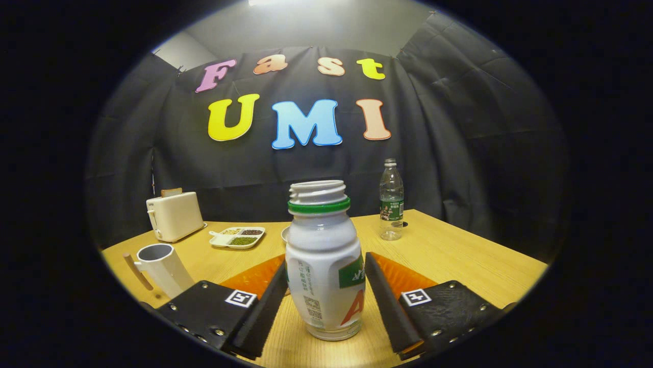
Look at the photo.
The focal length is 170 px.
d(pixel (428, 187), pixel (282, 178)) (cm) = 73
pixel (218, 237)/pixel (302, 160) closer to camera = pixel (218, 237)
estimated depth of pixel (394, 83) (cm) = 78
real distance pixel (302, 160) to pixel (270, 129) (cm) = 25
